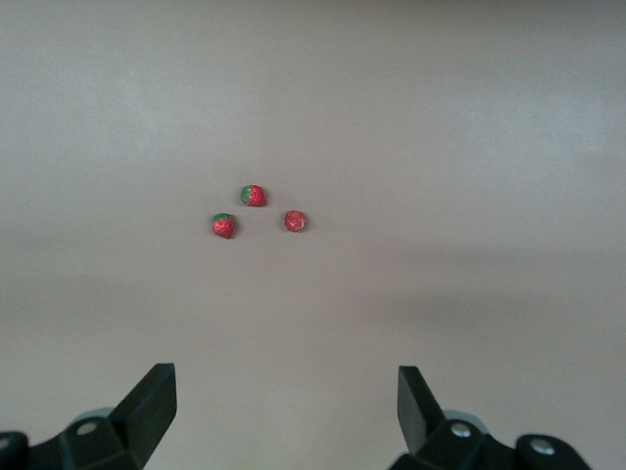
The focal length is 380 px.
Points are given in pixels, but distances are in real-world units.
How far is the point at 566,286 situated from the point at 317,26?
537 millimetres

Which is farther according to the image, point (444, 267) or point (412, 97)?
point (444, 267)

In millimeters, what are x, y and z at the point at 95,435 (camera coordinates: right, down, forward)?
(-61, 55, 103)

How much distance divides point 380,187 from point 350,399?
1.143ft

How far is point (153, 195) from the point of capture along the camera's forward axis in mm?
552

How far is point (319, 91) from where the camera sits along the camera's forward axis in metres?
0.526

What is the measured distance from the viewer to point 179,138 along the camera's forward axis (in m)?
0.537

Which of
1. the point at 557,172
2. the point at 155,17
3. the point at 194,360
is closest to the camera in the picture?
the point at 155,17

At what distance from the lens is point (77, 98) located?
0.523 m

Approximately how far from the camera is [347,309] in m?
0.590

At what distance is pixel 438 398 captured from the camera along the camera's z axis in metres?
0.620

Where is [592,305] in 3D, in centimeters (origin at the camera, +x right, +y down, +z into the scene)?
(43.7, 11.0, 59.2)

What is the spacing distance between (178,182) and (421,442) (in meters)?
0.511

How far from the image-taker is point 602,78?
0.525m

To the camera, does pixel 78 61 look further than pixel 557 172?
No

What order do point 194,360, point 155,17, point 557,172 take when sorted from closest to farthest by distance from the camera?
point 155,17
point 557,172
point 194,360

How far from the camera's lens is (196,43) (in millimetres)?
511

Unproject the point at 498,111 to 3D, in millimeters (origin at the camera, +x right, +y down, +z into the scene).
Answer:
(259, -178, 533)

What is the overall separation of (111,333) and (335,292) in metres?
0.359

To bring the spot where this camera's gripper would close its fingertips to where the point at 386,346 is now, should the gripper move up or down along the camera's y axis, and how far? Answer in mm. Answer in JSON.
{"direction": "down", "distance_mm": 115}

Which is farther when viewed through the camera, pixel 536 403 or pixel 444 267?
pixel 536 403

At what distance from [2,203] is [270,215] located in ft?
1.291

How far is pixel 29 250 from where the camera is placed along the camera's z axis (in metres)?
0.565

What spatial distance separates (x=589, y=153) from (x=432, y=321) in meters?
0.336

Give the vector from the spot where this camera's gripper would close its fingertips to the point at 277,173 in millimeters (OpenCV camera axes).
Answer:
(-44, -150, 385)

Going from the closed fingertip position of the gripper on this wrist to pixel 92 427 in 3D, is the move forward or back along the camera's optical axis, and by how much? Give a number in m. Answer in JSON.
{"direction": "back", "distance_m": 0.057}

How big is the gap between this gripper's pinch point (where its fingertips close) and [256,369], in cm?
47.8
